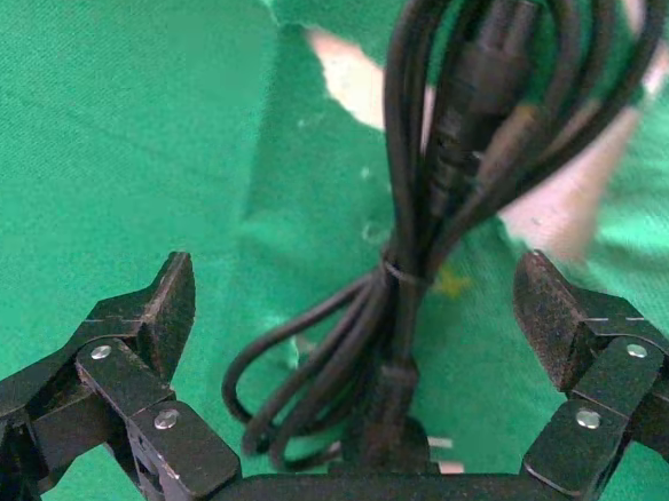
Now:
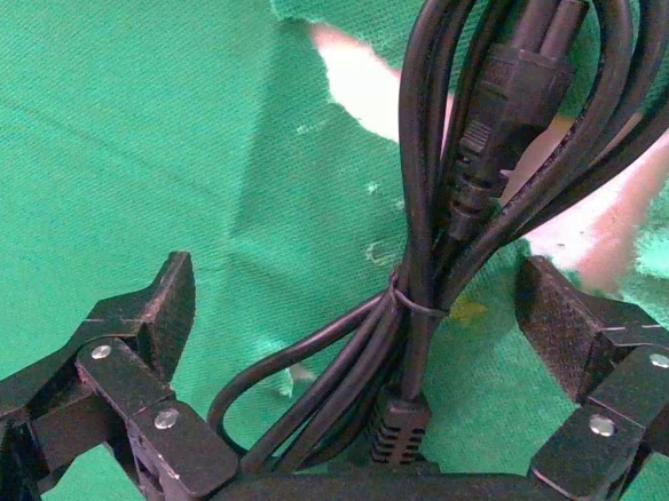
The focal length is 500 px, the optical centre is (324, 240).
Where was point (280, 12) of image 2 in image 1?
[279, 19]
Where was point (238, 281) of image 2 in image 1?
[248, 262]
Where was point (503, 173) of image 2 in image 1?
[475, 155]
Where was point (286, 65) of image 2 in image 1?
[287, 66]
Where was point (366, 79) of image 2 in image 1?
[356, 76]
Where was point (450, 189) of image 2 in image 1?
[431, 171]
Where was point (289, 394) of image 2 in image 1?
[295, 363]
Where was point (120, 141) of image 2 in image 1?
[141, 137]
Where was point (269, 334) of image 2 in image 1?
[275, 309]
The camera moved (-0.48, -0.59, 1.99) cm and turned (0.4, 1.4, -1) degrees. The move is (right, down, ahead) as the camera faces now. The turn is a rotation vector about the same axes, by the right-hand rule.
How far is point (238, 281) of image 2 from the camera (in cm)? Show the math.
Same point in image 1: (248, 262)
Lens distortion: small
With the camera's turn undone = (248, 262) rotated by (-0.4, -1.4, 1) degrees = (235, 264)
Parallax in y = 264 - 281 = -17 px
Pixels from centre = 264 - 240 = 24 px
Depth = (focal length · move down - pixels from centre · move ahead) / parallax = (500 · (-0.59) - 24 · 1.99) / (-17) = (-295 - 47.76) / (-17) = -342.76 / (-17) = 20.2 cm
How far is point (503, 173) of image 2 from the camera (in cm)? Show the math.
Same point in image 1: (475, 155)
Lens distortion: small
With the camera's turn undone = (475, 155) rotated by (-0.4, -1.4, 1) degrees = (463, 162)
Parallax in x = 463 - 503 = -40 px
Pixels from centre = 463 - 324 = 139 px
Depth = (focal length · move right - pixels from centre · move ahead) / parallax = (500 · (-0.48) - 139 · 1.99) / (-40) = (-240 - 276.61) / (-40) = -516.61 / (-40) = 12.9 cm
